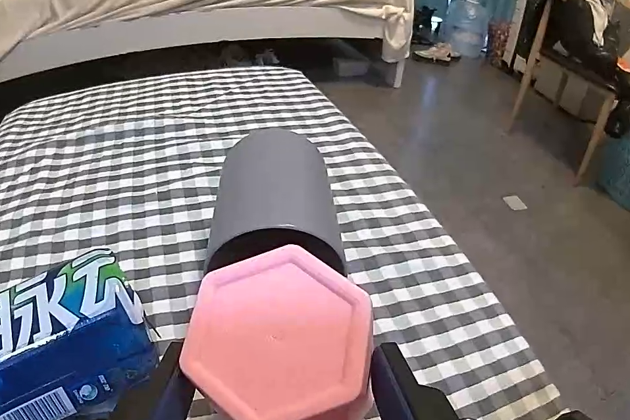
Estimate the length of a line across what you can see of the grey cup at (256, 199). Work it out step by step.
Physical size ≈ 6.2 cm
Opposite edges: (216, 199), (332, 201)
Size in the image = √((332 - 216)² + (201 - 199)²) = 116 px
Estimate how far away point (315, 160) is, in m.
0.239
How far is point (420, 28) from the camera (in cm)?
286.5
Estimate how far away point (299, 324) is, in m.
0.103
